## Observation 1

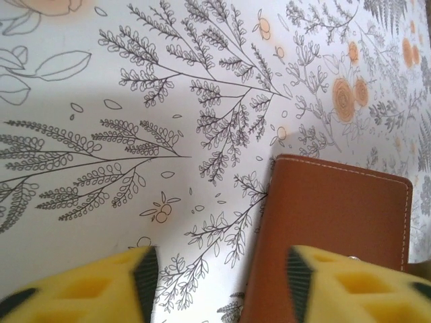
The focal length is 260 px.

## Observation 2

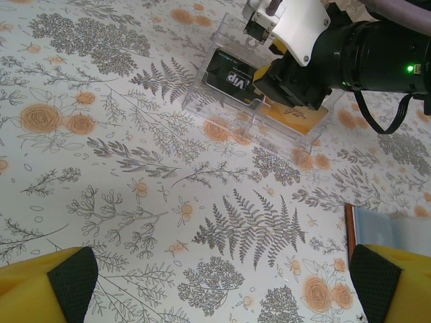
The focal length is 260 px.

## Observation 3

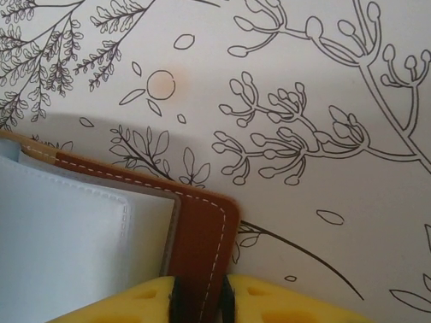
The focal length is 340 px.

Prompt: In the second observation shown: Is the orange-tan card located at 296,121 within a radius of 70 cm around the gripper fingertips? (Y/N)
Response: Y

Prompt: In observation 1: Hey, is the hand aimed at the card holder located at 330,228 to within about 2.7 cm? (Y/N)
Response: N

